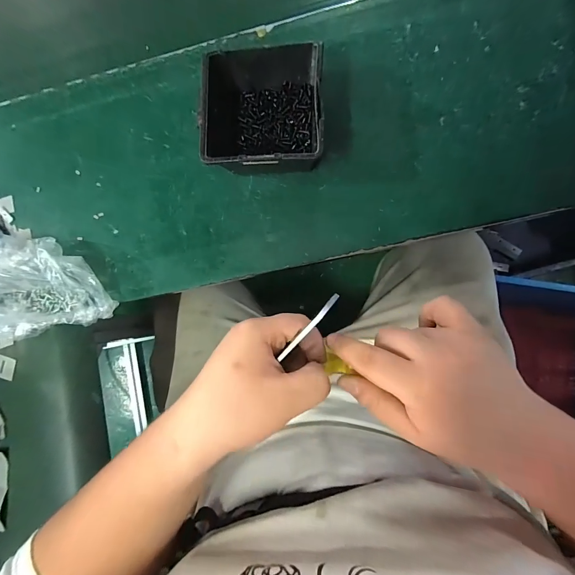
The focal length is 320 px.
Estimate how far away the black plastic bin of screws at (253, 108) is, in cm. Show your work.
Edge pixels: (261, 47), (261, 173)
Actual size ≈ 13.1 cm
Apparent size = 173 − 47 = 126 px
Distance from the camera = focal length × actual size ÷ apparent size = 320 × 13.1 ÷ 126 = 33.3 cm
